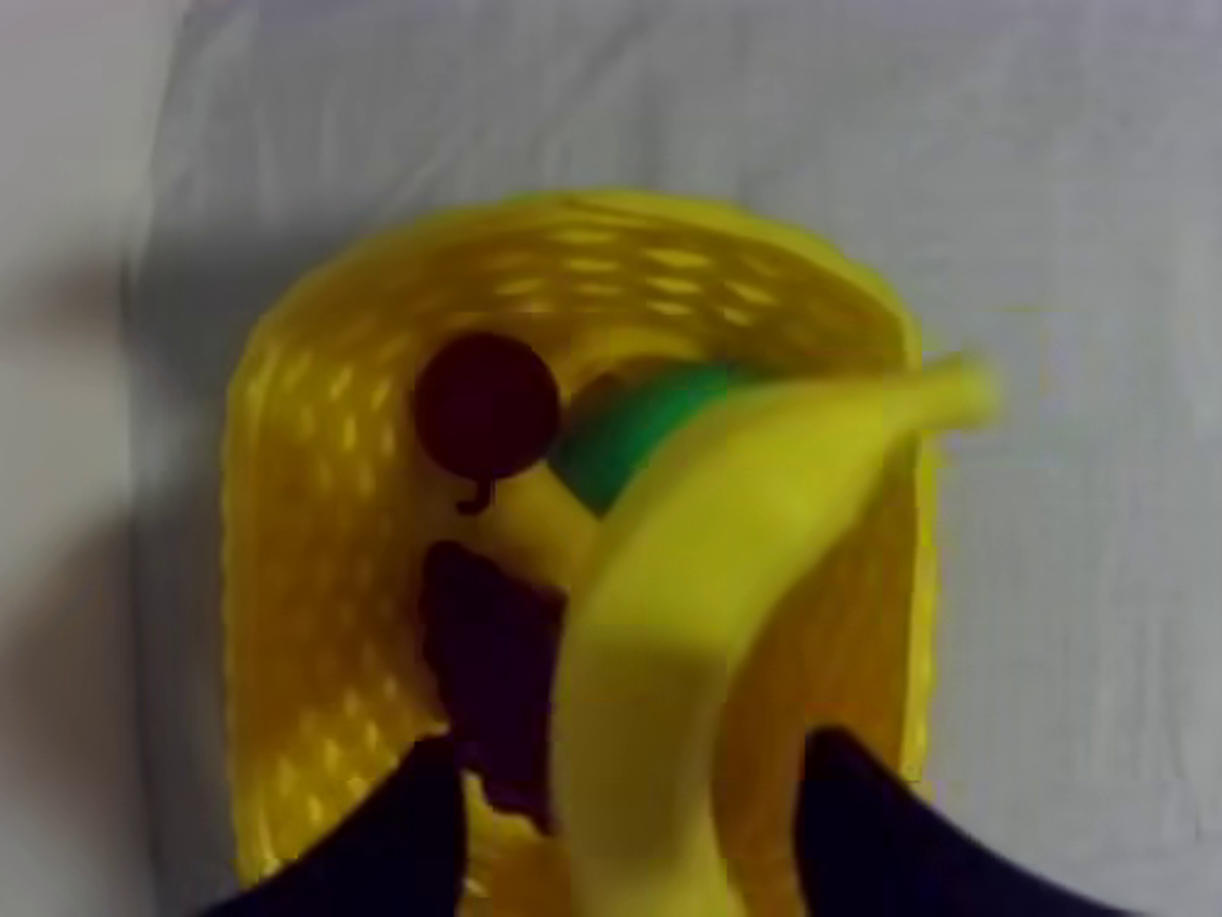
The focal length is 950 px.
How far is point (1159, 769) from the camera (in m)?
0.325
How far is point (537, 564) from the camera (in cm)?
32.0
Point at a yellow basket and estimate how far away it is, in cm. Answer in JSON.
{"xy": [279, 488], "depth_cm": 26.9}
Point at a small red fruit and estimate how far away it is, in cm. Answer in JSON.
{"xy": [486, 403], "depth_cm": 30.6}
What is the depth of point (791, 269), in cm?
25.2
